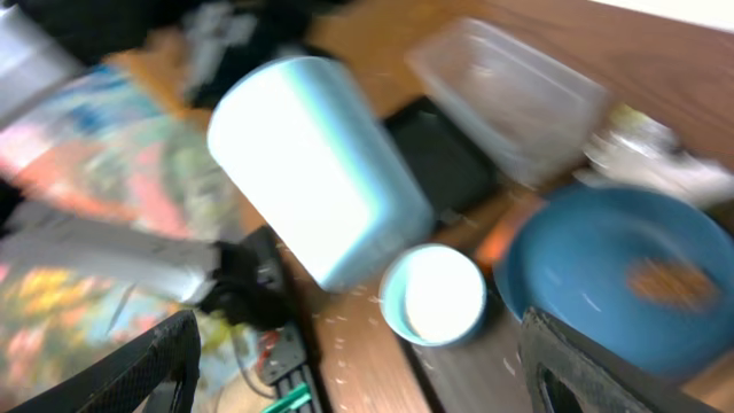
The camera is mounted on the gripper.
Q1. how far ahead along the gripper direction is the light-blue cup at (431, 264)
A rough figure will do. Don't use digits.
A1. thirty-three centimetres

Q2. What side-to-side motion aligns the claw with the light-blue cup? A rough figure will do. Don't use digits.
A2. eight centimetres to the right

